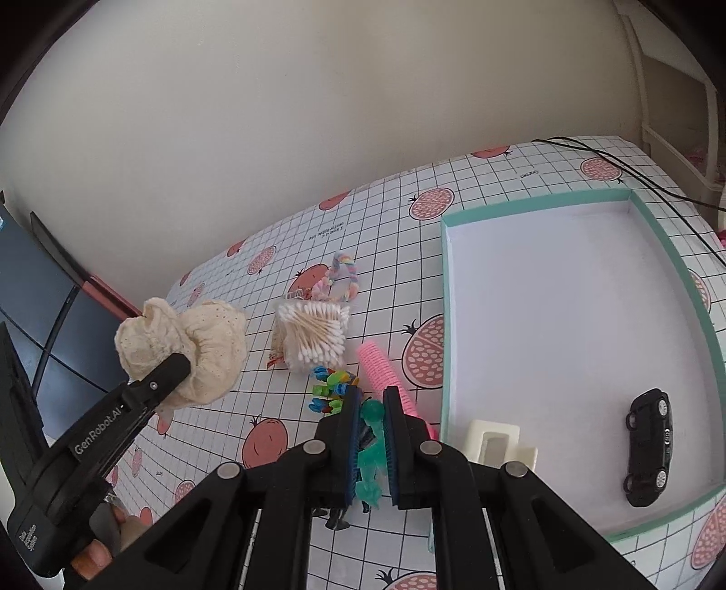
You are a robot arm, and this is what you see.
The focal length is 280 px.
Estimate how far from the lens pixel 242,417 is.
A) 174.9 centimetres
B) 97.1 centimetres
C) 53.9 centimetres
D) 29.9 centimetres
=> D
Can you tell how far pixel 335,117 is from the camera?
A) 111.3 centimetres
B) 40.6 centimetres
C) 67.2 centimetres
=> B
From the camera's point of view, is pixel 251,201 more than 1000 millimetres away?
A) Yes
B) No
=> B
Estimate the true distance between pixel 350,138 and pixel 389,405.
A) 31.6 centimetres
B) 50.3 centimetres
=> B
